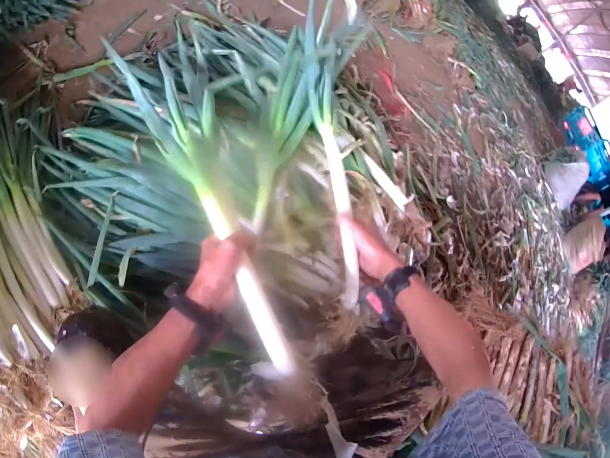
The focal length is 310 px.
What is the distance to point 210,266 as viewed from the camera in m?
0.377

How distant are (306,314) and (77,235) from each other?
0.641 m

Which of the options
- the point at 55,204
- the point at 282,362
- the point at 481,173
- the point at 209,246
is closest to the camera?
the point at 282,362

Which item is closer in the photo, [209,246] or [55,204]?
[209,246]

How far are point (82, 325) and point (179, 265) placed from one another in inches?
16.02

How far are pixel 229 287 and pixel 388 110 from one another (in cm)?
120.7

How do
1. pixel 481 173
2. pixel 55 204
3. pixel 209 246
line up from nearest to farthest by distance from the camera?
1. pixel 209 246
2. pixel 55 204
3. pixel 481 173

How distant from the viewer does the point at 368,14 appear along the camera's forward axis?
60.83 inches

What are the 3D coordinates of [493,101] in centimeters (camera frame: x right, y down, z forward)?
(166.9, -105.5, 214.0)

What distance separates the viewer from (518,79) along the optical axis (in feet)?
9.648

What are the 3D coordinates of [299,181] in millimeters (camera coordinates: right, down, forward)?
(-14, -117, 754)

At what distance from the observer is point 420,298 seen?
444 millimetres

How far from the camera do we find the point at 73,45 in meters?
0.723

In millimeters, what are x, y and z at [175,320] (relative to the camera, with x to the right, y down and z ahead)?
(-155, 114, 341)

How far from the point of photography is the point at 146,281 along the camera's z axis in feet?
2.273

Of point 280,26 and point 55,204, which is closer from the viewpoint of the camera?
point 55,204

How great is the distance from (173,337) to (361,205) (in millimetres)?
593

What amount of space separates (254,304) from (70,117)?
0.847 metres

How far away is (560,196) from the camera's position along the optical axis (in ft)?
7.727

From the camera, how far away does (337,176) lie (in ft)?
1.971

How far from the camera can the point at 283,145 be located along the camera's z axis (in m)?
0.731

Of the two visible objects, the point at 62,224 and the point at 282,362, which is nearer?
the point at 282,362

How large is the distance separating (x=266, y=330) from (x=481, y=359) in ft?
0.958
